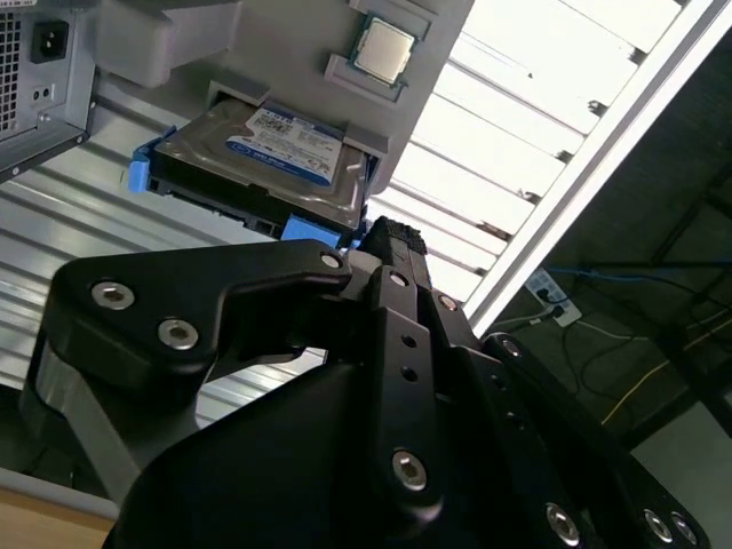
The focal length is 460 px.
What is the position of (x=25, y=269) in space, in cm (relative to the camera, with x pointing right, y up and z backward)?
(-32.8, 0.3, -43.5)

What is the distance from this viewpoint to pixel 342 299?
11.0cm

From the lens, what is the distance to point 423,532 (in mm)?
60

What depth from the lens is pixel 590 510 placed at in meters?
0.086

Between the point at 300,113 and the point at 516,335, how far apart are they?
1334 mm

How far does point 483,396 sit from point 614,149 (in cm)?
33.5

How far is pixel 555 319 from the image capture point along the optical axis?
4.737 feet

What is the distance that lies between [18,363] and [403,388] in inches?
23.10

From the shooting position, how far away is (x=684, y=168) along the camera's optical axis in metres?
1.169

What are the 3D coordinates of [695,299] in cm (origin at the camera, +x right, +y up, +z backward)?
(101.7, -8.2, -137.4)

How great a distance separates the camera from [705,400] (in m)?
1.211

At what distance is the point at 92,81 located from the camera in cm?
33.0

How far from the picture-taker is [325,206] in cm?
22.7

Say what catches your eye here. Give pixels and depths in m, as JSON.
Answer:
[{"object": "disk", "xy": [263, 143], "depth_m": 0.258}]

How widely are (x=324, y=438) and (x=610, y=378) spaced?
1767 millimetres

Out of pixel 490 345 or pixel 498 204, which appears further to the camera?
pixel 498 204

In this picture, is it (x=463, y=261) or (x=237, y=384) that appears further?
(x=237, y=384)

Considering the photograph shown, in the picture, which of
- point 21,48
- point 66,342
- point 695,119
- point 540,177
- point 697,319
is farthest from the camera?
point 697,319
